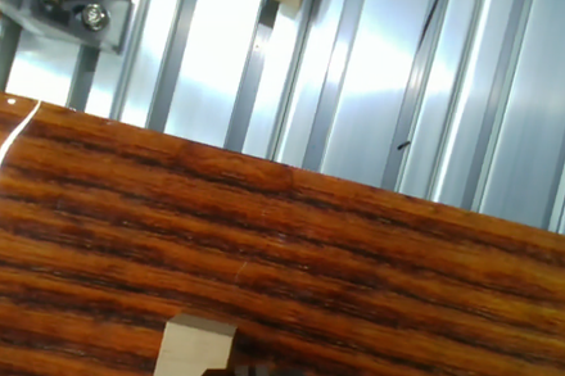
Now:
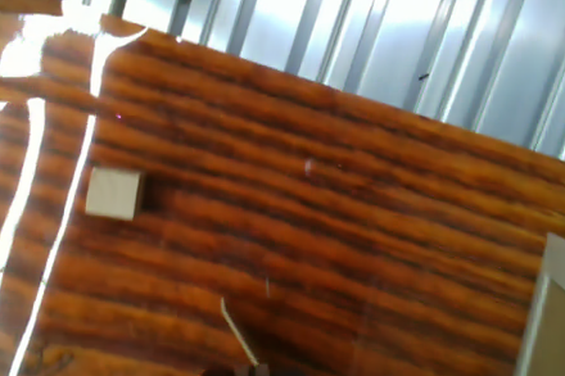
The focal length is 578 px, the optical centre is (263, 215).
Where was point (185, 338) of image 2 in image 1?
out of view
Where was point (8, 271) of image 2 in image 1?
out of view
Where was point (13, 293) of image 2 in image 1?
out of view
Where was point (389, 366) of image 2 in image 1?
out of view
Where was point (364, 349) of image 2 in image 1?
out of view
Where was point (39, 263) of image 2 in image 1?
out of view
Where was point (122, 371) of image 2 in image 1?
out of view
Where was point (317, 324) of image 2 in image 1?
out of view
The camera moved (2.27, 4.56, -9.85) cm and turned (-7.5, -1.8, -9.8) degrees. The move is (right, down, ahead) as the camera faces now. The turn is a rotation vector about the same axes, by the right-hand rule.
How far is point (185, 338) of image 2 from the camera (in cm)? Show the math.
Match in image 1: out of view, so can't triangulate
Estimated depth ≈ 40.2 cm
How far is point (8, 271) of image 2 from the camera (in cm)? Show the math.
Match in image 1: out of view, so can't triangulate
Estimated depth ≈ 40.3 cm
